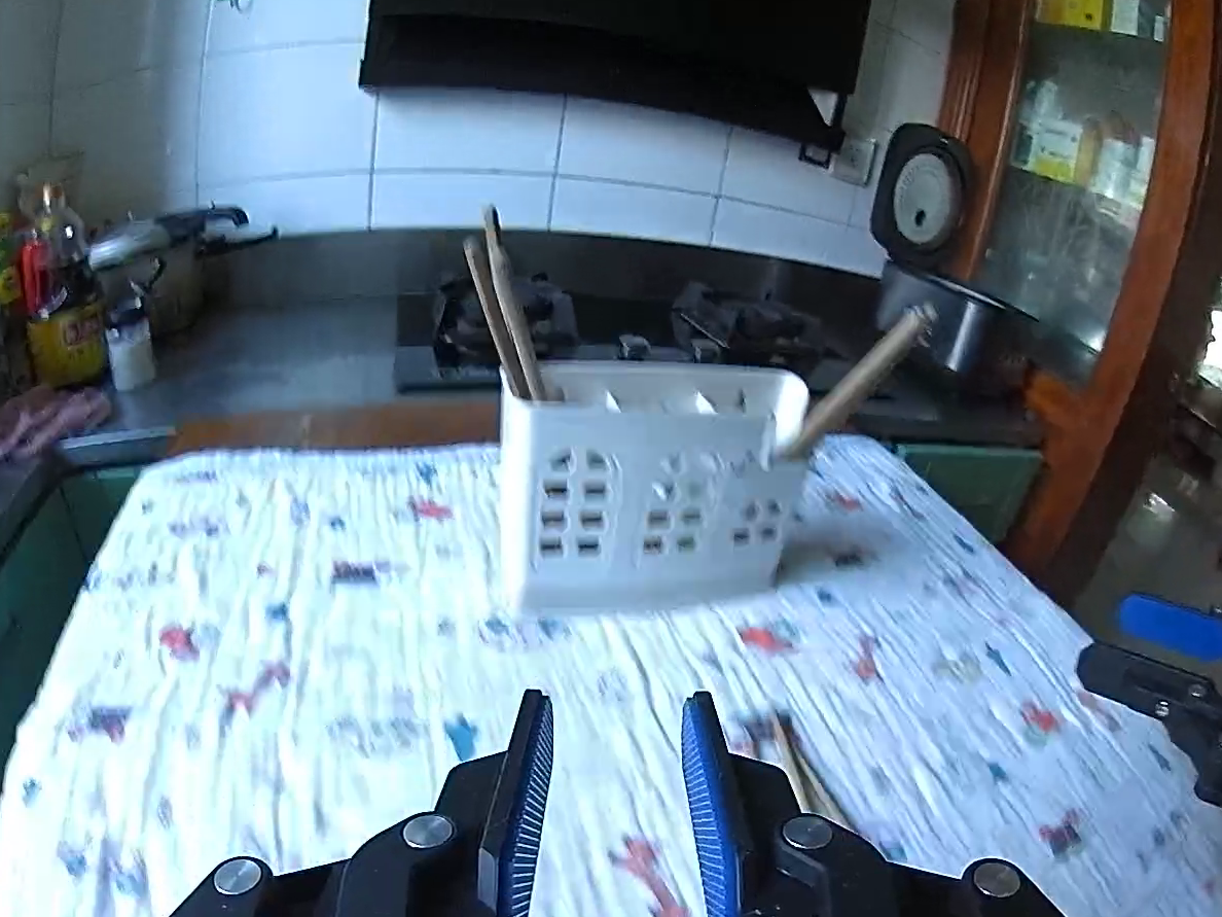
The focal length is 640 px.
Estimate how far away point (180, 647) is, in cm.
32.0
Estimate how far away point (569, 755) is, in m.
0.310
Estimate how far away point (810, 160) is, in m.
1.085
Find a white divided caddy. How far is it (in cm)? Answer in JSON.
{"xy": [648, 492], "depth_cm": 35.7}
